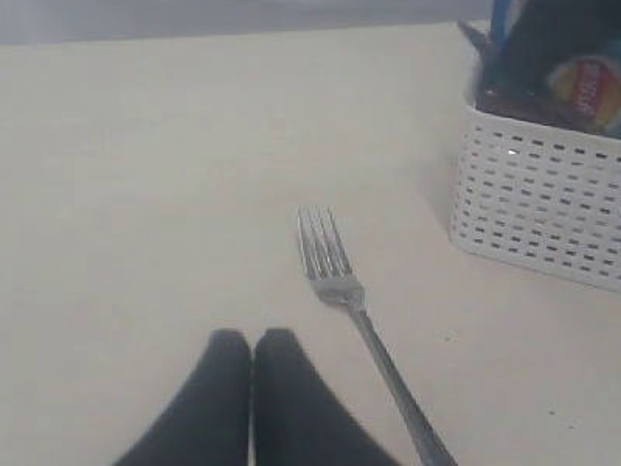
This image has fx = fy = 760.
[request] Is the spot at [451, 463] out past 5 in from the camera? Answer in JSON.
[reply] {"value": true}
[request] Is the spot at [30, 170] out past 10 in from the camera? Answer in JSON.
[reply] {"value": true}
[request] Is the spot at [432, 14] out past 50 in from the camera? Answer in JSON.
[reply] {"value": false}
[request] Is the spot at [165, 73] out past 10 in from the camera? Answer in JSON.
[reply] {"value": true}
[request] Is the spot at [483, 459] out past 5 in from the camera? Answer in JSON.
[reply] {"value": true}
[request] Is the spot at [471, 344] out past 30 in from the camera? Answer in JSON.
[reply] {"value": false}
